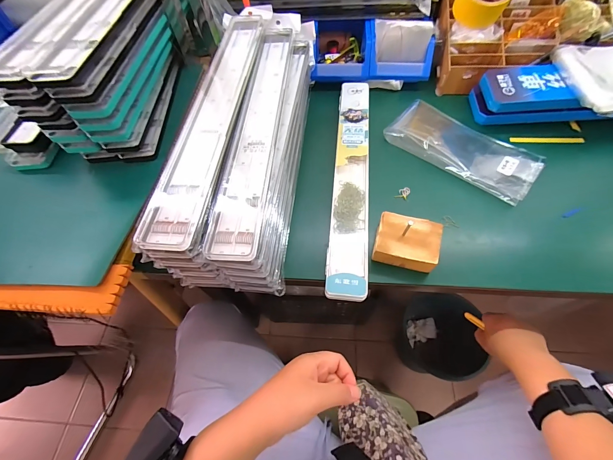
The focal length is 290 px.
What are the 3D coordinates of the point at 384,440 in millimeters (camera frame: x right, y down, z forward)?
(93, 250, 339)

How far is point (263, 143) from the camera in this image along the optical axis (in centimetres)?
39.8

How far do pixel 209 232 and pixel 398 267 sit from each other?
26.4cm

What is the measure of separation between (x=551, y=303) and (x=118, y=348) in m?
1.46

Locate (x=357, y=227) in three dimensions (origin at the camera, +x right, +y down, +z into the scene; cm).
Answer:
(7.8, -0.4, 43.8)

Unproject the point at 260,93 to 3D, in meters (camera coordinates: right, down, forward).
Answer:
(-0.073, -0.218, 0.458)

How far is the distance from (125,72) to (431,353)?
1.07 metres

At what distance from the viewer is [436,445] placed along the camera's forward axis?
36.9cm

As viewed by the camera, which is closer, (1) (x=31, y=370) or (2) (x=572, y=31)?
(2) (x=572, y=31)

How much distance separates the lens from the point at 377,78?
58.7cm

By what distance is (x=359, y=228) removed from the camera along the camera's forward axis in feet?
1.43

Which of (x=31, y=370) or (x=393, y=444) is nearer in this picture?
(x=393, y=444)

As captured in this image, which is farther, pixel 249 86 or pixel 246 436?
pixel 249 86

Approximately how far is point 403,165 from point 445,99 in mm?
212

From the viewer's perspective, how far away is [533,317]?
3.067ft

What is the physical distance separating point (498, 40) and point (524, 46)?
0.155 feet

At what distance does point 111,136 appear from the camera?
1.381 feet

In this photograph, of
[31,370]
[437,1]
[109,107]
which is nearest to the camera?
[109,107]

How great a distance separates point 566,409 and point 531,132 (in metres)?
0.47

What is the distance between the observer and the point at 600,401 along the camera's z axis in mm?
318

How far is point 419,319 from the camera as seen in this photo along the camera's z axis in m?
0.97

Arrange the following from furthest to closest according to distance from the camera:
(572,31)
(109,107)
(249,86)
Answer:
(572,31)
(249,86)
(109,107)

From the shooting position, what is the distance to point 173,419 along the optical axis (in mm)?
281
